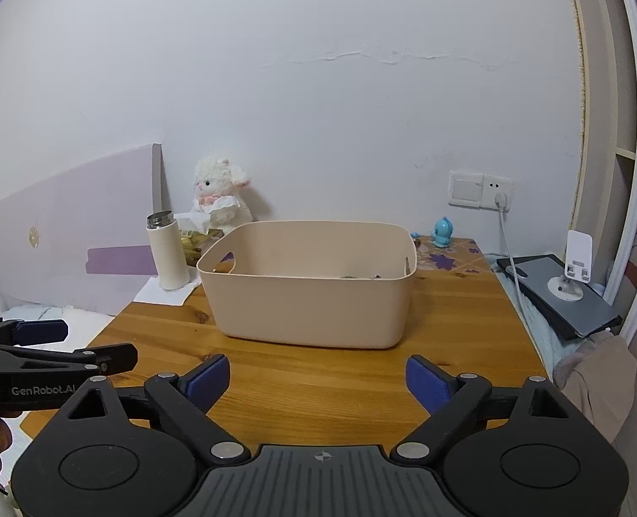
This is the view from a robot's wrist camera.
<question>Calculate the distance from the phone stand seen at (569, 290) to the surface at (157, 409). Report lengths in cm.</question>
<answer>79.7</answer>
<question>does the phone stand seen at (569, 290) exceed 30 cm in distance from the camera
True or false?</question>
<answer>true</answer>
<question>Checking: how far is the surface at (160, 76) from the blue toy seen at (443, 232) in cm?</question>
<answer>88.0</answer>
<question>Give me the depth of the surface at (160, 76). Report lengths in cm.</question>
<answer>71.0</answer>
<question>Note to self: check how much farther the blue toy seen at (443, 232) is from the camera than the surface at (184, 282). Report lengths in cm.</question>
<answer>9.8</answer>
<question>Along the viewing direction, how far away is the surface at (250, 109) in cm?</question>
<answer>73.0</answer>
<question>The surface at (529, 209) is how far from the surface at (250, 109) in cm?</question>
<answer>77.9</answer>
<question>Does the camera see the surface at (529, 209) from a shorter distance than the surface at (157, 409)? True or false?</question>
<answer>false</answer>
